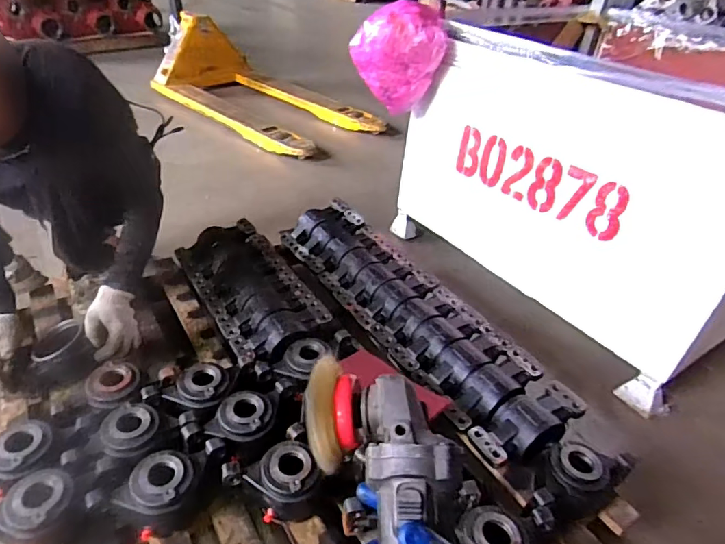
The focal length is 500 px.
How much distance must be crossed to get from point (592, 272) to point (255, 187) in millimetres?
1341

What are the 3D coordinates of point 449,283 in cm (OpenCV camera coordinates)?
(31.5, 4.4, 186.2)

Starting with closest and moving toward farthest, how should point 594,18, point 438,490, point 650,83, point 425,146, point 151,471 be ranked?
point 438,490 → point 151,471 → point 650,83 → point 425,146 → point 594,18

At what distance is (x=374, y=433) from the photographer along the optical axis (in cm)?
41.1

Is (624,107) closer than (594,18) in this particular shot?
Yes

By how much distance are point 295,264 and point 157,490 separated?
826 millimetres

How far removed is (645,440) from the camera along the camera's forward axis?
4.388 ft

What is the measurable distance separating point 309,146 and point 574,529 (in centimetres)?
195.9

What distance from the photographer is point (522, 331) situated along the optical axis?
164.3cm

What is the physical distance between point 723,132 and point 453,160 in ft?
2.30

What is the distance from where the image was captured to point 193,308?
51.18 inches

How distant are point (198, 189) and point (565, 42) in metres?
1.54

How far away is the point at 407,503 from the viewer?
36.5cm

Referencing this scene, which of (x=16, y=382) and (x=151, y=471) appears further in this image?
(x=16, y=382)

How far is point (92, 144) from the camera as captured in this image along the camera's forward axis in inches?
39.45

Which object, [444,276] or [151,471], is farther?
[444,276]

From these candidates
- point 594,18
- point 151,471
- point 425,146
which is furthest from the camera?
point 594,18

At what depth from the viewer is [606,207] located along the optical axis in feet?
4.01

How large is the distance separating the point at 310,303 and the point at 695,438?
3.308ft

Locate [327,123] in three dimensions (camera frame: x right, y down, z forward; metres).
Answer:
(-0.203, -0.837, 2.818)

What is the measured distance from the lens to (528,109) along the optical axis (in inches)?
51.19

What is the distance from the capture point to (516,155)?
4.514 feet

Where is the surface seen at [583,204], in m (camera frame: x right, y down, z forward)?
(0.538, -0.165, 1.264)
